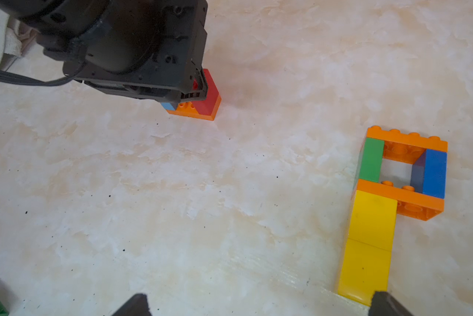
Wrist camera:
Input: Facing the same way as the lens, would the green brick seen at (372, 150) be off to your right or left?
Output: right
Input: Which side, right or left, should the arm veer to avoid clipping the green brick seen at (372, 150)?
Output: left
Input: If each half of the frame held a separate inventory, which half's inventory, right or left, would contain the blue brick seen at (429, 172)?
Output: right
